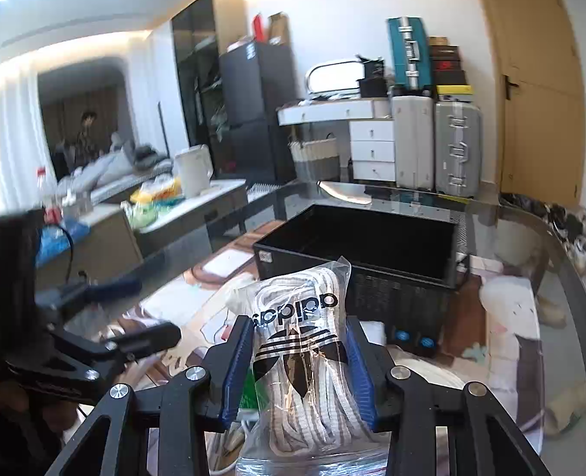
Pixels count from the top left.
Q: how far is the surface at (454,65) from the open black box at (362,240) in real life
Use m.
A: 1.933 m
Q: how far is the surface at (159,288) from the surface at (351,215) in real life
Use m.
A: 0.269 m
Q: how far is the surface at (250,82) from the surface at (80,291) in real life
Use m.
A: 2.399 m
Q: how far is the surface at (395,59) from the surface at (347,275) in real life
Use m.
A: 1.979 m
